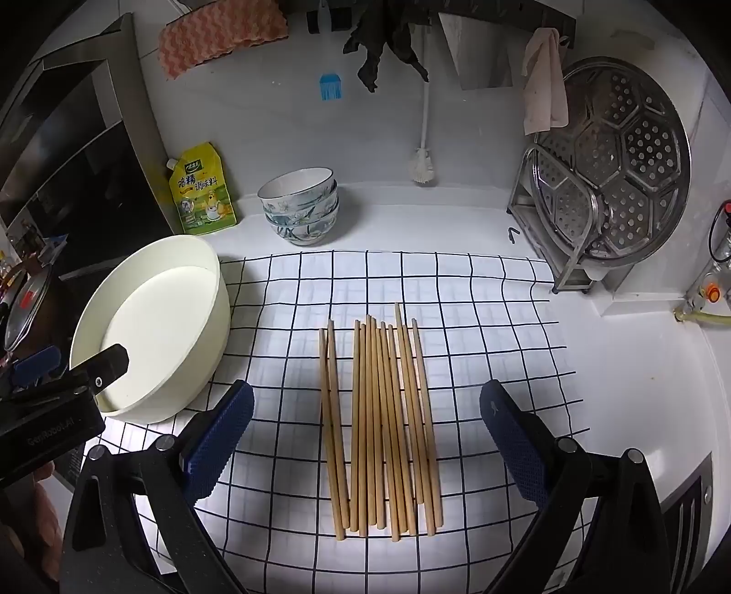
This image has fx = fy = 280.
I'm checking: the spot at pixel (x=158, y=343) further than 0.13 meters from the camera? yep
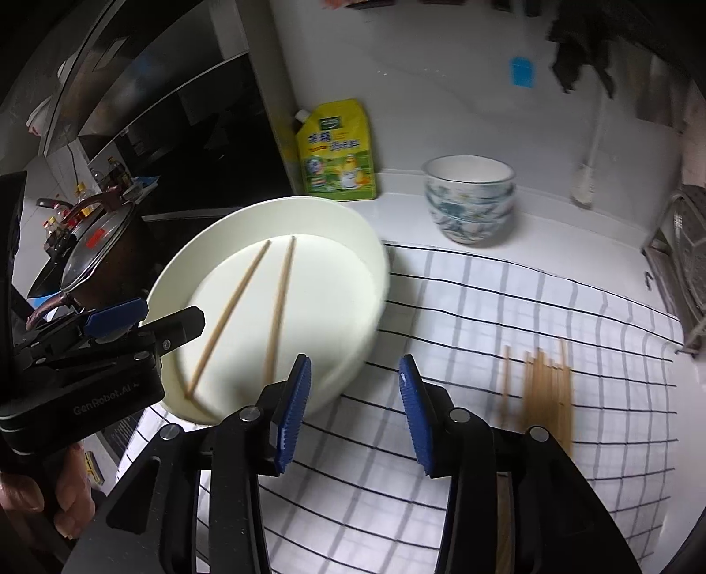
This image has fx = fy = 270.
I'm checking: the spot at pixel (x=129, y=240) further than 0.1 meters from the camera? yep
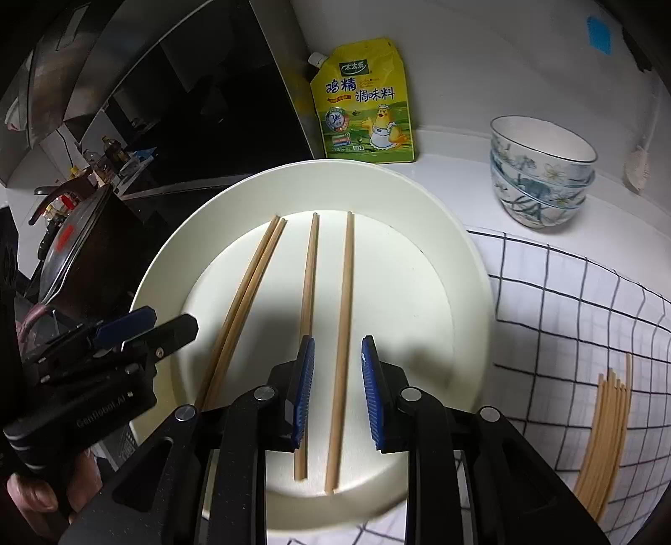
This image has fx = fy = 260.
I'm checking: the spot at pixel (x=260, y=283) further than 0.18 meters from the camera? yep
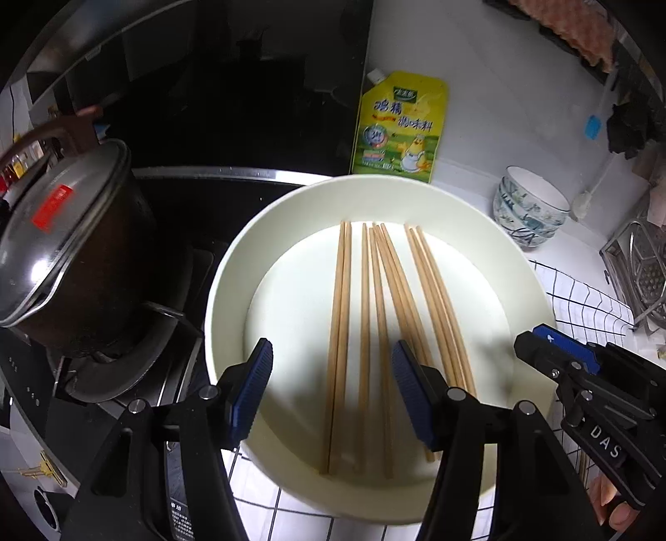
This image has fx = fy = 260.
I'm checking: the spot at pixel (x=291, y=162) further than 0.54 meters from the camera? nope
